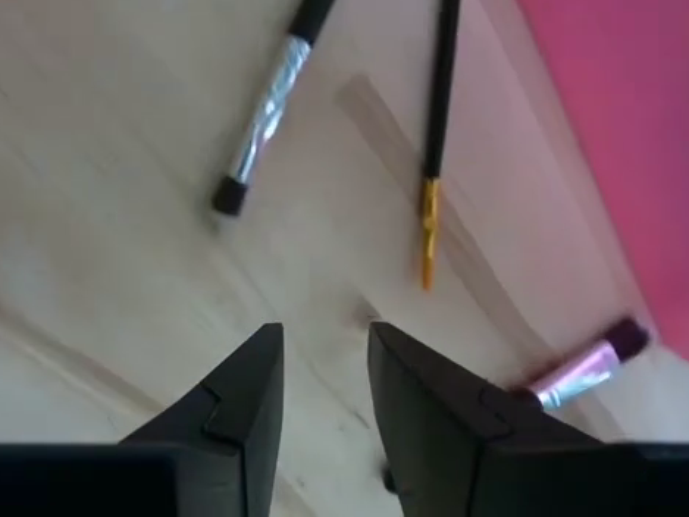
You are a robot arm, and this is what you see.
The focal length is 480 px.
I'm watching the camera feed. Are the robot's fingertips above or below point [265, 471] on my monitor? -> Above.
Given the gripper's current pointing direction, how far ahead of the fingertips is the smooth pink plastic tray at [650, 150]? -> 5.7cm.
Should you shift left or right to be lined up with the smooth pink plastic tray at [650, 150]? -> Right.
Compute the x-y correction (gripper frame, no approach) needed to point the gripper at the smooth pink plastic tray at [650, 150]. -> 10.6cm to the right and 3.6cm up.
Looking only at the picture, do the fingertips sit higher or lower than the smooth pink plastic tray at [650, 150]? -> Lower.
